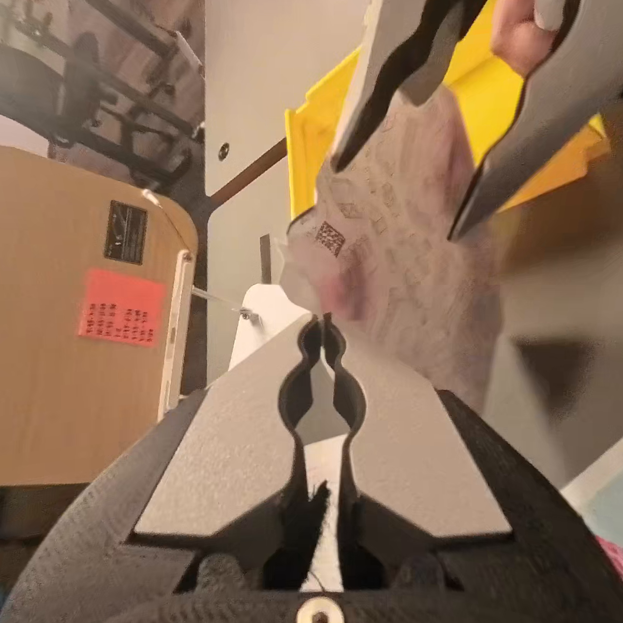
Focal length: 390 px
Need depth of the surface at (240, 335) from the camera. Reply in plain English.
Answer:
The depth is 65.2 cm.
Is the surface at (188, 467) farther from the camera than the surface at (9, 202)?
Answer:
no
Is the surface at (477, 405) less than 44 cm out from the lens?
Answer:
yes
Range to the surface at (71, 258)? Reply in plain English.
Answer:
It's about 44.5 cm away.
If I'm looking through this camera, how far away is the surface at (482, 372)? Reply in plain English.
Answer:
It's about 21.2 cm away.
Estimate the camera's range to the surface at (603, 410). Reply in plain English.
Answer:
The camera is 30.4 cm from the surface at (603, 410).
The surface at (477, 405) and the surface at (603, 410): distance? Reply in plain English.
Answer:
roughly 17.4 cm
